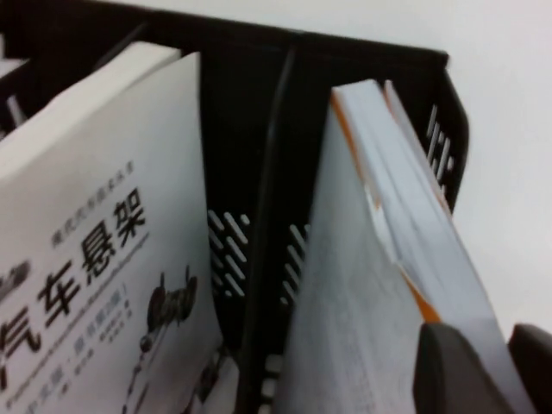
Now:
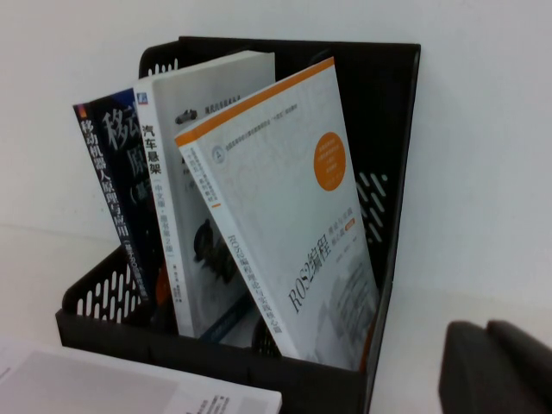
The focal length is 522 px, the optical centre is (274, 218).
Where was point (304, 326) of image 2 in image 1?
out of view
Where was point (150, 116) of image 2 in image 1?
out of view
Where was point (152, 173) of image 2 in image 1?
out of view
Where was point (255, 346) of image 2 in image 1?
out of view
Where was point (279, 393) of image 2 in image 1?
out of view
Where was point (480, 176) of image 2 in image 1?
[487, 246]
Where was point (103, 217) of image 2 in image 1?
out of view
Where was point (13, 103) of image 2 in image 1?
out of view
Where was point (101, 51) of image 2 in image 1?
out of view
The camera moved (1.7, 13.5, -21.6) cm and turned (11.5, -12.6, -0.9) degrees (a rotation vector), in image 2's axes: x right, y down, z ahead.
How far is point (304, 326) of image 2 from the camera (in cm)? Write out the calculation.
Match in image 1: out of view, so can't triangulate
Estimated depth ≈ 39.4 cm
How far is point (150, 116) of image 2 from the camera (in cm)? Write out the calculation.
Match in image 1: out of view, so can't triangulate
Estimated depth ≈ 35.8 cm
